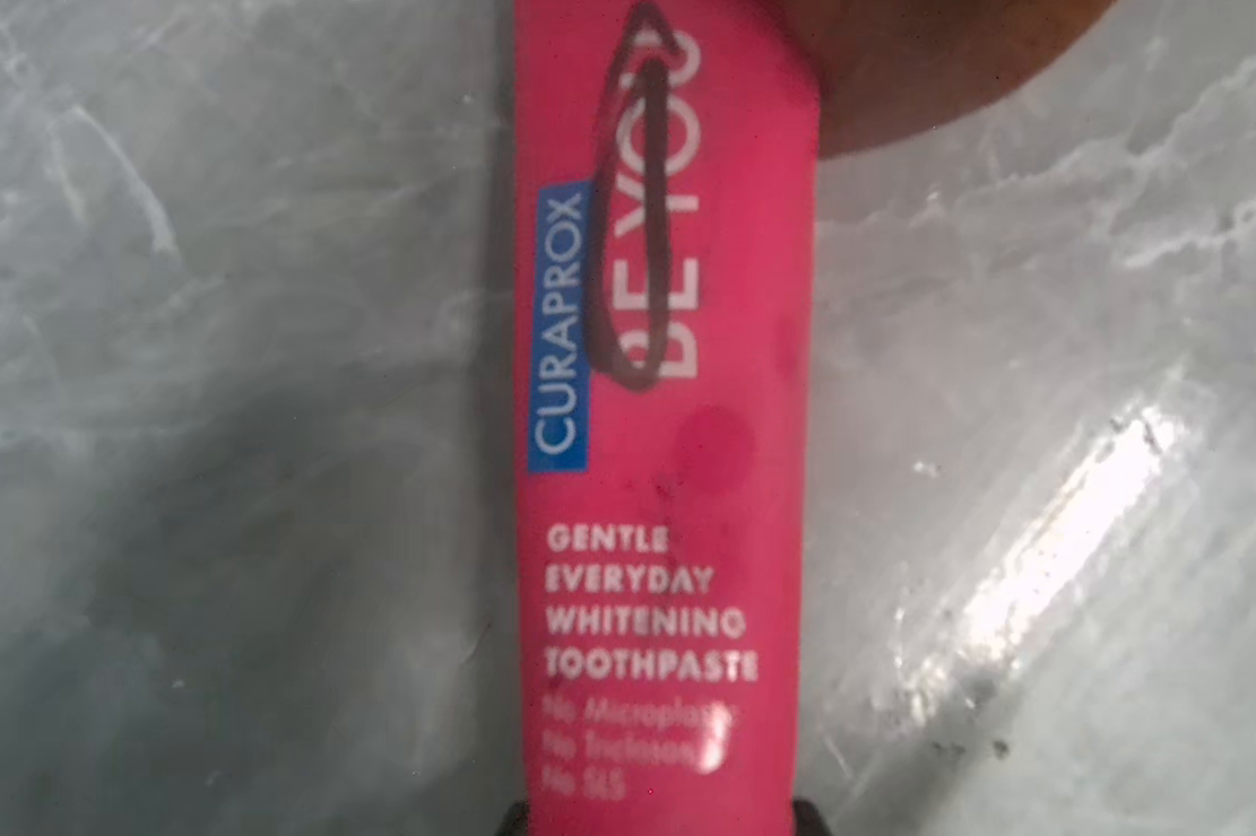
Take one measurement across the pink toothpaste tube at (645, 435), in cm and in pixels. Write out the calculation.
Actual span: about 3.5 cm
Endpoints: (516, 437), (804, 434)
Span in pixels = sqrt((804 - 516)^2 + (437 - 434)^2) = 288 px
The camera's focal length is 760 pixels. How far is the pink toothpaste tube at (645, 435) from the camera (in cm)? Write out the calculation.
Depth = focal length * actual span / span in pixels = 760 * 3.5 / 288 = 9.2 cm
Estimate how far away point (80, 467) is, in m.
0.112
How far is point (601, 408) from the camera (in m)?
0.090
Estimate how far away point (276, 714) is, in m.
0.108
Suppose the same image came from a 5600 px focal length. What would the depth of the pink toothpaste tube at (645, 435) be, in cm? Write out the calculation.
Depth = focal length * actual span / span in pixels = 5600 * 3.5 / 288 = 68.1 cm
